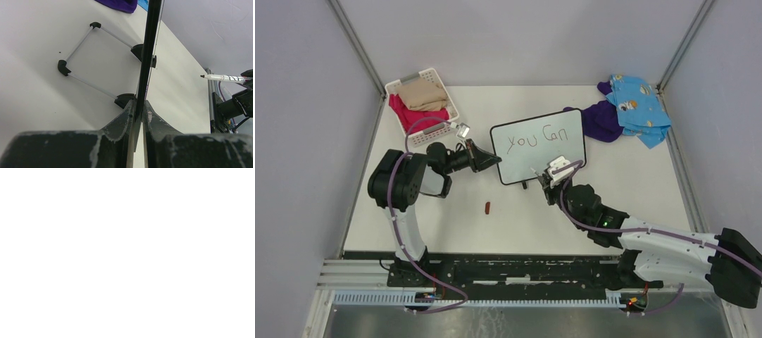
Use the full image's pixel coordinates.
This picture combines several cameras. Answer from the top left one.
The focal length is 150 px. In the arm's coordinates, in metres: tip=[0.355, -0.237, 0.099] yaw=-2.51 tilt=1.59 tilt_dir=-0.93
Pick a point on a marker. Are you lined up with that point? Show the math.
Marker: pixel (223, 78)
Going straight down, the gripper lands at: (96, 134)
Error right in the picture: about 0.111 m
Error up in the picture: about 0.061 m
Picture right, in the arm's axes = (cos(yaw), sin(yaw)) = (cos(-2.51), sin(-2.51)) = (-0.807, -0.590)
Picture up, in the arm's axes = (-sin(yaw), cos(yaw)) = (0.590, -0.807)
Move = error right * picture right + error up * picture up = 0.111 * (-0.807, -0.590) + 0.061 * (0.590, -0.807) = (-0.054, -0.115) m
Target = tip + move = (0.355, -0.237) + (-0.054, -0.115) = (0.301, -0.352) m
Length of the move = sqrt((-0.054)^2 + (-0.115)^2) = 0.127 m
Lined up (within 0.02 m)? 0.127 >= 0.02, so no
